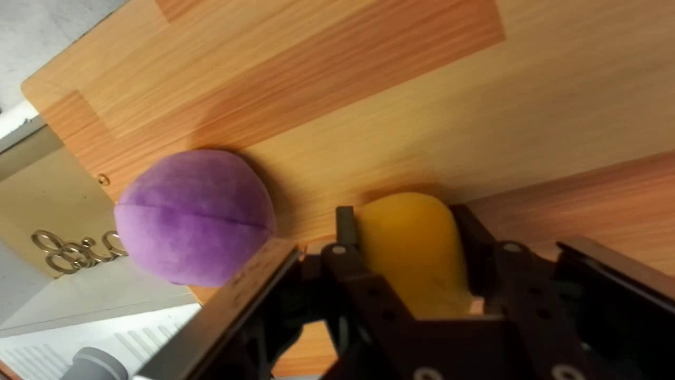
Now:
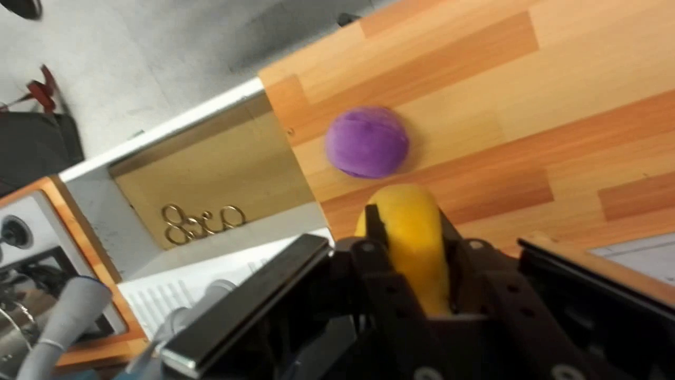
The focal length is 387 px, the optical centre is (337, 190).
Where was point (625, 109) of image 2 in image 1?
[665, 160]
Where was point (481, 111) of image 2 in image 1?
[393, 155]
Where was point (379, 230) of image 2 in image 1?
on the gripper
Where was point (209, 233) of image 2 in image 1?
[97, 261]
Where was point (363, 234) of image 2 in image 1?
moved
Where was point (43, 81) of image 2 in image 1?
out of view
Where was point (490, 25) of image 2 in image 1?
out of view
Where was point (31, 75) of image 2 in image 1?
out of view
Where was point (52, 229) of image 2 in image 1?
out of view
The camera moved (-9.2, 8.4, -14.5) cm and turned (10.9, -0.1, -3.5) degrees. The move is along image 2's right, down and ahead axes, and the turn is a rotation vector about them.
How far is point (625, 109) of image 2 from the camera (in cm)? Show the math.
Same point in image 1: (665, 160)
Lens distortion: small
Corrected for the turn = (665, 160) rotated by (-10.9, 0.1, 3.5) degrees = (668, 254)
Disparity in y = 254 - 109 = 145 px
Pixels from centre = 254 - 190 = 64 px
Depth = (focal length * move down - pixels from centre * move ahead) / disparity = (387 * 8.4 - 64 * (-14.5)) / 145 = (3250.8 - (-928)) / 145 = 4178.8 / 145 = 28.8 cm
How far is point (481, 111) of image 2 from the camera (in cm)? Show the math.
Same point in image 1: (393, 155)
Lens distortion: small
Corrected for the turn = (393, 155) rotated by (-10.9, 0.1, 3.5) degrees = (394, 232)
Disparity in y = 232 - 111 = 121 px
Pixels from centre = 232 - 190 = 42 px
Depth = (focal length * move down - pixels from centre * move ahead) / disparity = (387 * 8.4 - 42 * (-14.5)) / 121 = (3250.8 - (-609)) / 121 = 3859.8 / 121 = 31.9 cm
